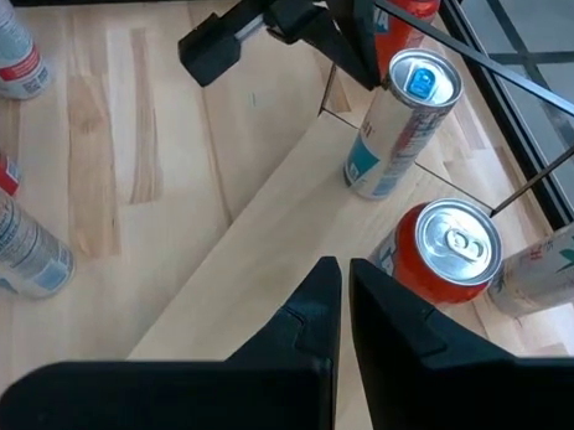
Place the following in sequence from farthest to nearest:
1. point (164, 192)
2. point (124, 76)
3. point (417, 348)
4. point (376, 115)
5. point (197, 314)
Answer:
point (124, 76), point (164, 192), point (197, 314), point (376, 115), point (417, 348)

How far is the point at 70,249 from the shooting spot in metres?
0.37

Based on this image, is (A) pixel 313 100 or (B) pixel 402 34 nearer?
(B) pixel 402 34

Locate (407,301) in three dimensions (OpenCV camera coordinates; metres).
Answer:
(0.023, 0.017, 0.078)

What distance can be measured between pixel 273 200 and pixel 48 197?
21.4 centimetres

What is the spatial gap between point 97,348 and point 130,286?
5.6 centimetres

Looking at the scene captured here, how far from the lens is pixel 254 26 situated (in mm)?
240

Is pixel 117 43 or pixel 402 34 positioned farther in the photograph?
pixel 117 43

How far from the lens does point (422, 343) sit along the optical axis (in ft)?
0.20

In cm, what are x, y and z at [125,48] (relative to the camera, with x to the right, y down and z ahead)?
(-18.7, -19.3, 48.1)

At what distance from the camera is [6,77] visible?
40.3cm

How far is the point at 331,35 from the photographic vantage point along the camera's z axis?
0.24 m

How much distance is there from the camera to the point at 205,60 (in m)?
0.22

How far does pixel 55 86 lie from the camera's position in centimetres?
44.8

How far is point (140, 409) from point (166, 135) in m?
0.43

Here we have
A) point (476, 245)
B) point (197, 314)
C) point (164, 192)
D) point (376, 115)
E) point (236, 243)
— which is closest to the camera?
point (476, 245)

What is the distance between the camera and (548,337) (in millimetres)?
382

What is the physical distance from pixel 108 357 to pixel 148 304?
5.1 centimetres

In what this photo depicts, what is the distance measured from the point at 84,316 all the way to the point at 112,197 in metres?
0.11

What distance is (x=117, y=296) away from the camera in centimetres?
36.2

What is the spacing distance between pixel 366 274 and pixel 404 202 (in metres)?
0.30

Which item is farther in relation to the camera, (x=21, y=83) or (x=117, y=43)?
(x=117, y=43)

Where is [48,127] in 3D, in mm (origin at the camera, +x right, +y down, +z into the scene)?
(-242, -90, 427)
